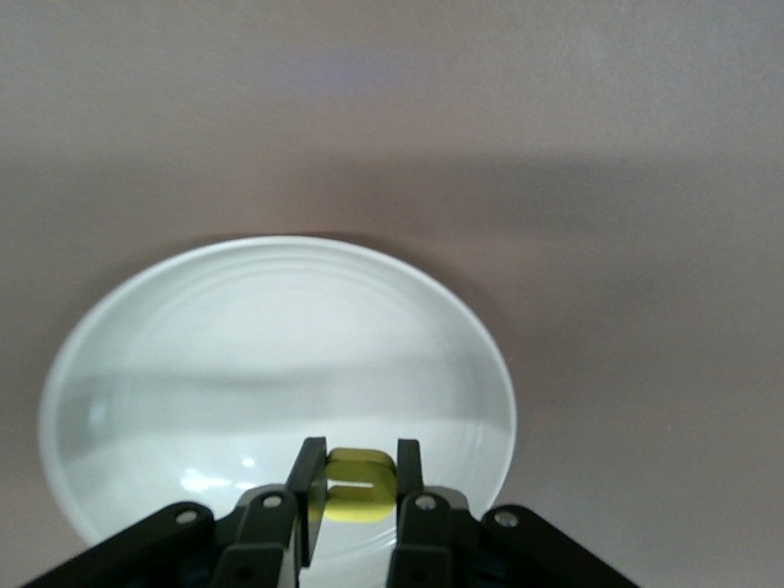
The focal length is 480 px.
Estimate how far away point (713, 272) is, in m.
0.227
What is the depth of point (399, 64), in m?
0.178
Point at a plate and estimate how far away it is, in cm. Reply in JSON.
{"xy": [243, 348], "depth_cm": 20.8}
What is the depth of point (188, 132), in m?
0.178
